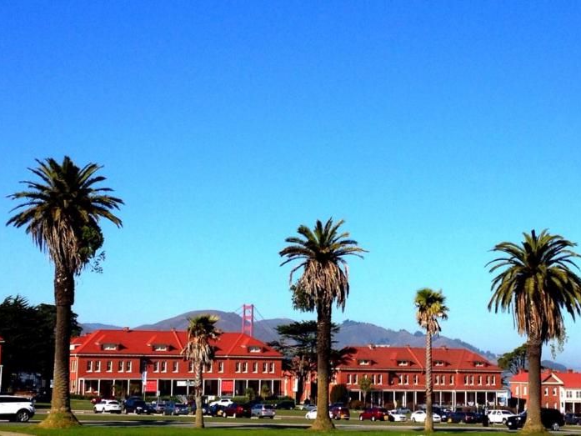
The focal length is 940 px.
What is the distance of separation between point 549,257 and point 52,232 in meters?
32.0

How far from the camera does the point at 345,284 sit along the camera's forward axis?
64.8 meters

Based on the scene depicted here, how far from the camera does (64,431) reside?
53307 mm

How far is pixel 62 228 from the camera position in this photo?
60.9 metres

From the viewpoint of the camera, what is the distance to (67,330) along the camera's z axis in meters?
60.0

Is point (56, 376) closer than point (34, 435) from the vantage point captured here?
No

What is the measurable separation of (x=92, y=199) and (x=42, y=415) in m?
26.7

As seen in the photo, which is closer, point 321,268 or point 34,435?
point 34,435

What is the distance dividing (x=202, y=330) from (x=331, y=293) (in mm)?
12289

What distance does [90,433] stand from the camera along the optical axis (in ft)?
168

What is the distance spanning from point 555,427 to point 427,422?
54.6ft

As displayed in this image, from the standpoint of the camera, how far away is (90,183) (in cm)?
6229

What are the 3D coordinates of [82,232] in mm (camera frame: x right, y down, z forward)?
(-13356, 916, 61627)

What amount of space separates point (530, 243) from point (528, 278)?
2359 millimetres

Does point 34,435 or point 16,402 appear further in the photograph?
point 16,402

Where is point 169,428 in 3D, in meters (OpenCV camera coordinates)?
(-7.58, 13.27, 59.71)

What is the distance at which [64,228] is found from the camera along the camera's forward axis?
6094 centimetres

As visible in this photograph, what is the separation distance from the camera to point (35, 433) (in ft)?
172

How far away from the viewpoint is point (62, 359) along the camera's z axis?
5987cm

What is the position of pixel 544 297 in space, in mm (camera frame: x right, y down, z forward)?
(16279, 5080, 59314)

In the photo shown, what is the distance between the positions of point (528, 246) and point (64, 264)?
2983 cm
